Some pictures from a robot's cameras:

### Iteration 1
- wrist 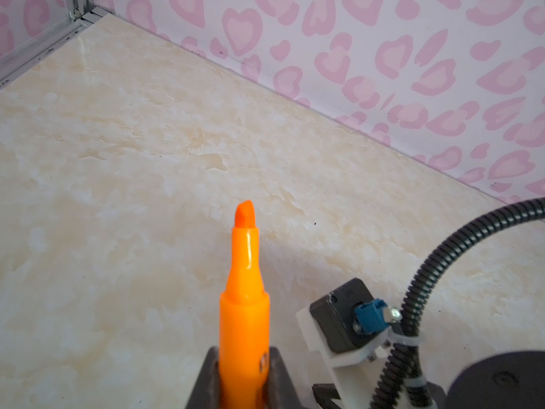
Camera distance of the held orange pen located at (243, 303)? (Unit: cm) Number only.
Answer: 7.0
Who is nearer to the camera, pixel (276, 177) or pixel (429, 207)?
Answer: pixel (276, 177)
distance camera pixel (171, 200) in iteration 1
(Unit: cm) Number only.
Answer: 30.1
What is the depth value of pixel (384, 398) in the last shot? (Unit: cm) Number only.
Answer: 13.0

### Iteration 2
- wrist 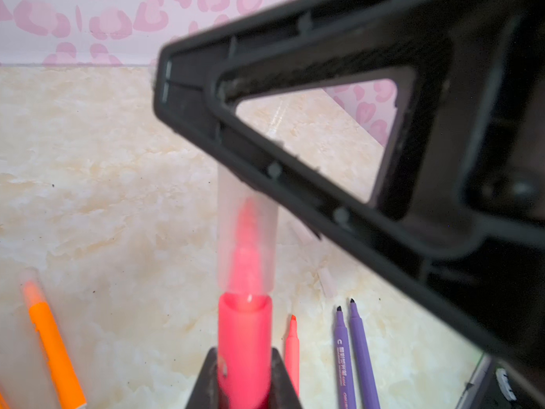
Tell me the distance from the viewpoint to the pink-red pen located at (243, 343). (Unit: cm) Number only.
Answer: 6.5
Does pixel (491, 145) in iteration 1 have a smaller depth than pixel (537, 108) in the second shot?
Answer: No.
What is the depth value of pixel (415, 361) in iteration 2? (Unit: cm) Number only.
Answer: 35.5
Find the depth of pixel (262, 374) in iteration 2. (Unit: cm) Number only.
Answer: 6.7
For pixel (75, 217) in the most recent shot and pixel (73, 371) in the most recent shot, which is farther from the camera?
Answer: pixel (75, 217) in the most recent shot
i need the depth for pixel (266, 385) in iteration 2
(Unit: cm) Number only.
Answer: 6.8
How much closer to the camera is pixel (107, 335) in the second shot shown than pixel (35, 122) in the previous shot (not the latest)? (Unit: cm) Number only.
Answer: 4.8
